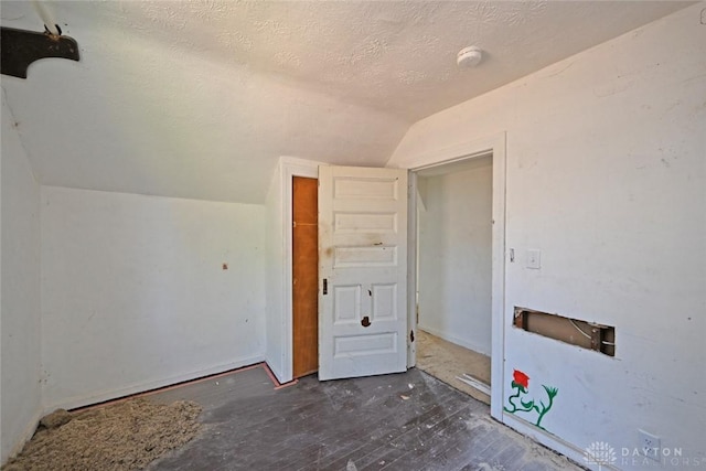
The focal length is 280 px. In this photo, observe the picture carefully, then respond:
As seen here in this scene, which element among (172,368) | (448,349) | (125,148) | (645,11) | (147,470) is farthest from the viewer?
(448,349)

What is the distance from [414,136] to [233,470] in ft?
9.18

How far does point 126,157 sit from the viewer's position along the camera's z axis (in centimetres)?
208

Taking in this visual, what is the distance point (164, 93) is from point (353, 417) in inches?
99.2

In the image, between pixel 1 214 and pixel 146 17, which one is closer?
pixel 146 17

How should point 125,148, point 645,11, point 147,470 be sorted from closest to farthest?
1. point 645,11
2. point 147,470
3. point 125,148

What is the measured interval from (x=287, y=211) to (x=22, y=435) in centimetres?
218

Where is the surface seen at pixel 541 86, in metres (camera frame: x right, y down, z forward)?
(1.19, -0.94, 1.79)

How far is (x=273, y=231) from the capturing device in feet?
8.98

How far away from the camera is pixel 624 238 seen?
1.49m

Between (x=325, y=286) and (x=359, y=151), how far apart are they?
1325 millimetres

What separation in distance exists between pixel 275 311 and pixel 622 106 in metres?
2.85

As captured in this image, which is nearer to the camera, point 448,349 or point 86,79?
point 86,79

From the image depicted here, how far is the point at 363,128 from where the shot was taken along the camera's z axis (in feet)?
8.25

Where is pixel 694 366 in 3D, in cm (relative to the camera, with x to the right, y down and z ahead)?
(157, 60, 130)

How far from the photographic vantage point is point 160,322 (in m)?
2.49

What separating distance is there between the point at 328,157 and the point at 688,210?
2337mm

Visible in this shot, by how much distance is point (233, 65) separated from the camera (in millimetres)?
1705

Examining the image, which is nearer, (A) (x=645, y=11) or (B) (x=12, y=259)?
(A) (x=645, y=11)

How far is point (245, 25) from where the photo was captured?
1.39 metres

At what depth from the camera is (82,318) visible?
7.17 feet

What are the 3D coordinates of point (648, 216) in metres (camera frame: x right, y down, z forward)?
(1.48, -0.09, 1.42)

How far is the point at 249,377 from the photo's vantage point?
8.70ft
